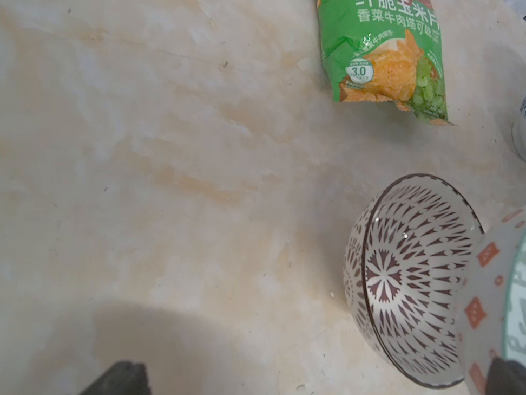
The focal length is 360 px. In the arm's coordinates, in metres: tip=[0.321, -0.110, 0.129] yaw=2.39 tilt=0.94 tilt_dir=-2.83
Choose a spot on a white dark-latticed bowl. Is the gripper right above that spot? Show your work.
White dark-latticed bowl: at (417, 230)
Going straight down, the gripper lands at: (178, 326)
Gap right in the image ≈ 0.145 m
Gap up in the image ≈ 0.052 m
Image right, in the arm's axes = (cos(yaw), sin(yaw)) = (cos(2.39), sin(2.39)) = (-0.731, 0.683)
Image up, in the arm's axes = (-sin(yaw), cos(yaw)) = (-0.683, -0.731)
Move = gap right × image right + gap up × image up = 0.145 × (-0.731, 0.683) + 0.052 × (-0.683, -0.731) = (-0.142, 0.061) m
Goal = tip + move = (0.321, -0.110) + (-0.142, 0.061) = (0.179, -0.049) m
Distance to move = √((-0.142)² + 0.061²) = 0.155 m
Lined up (within 0.02 m)? 0.155 ≥ 0.02, so no
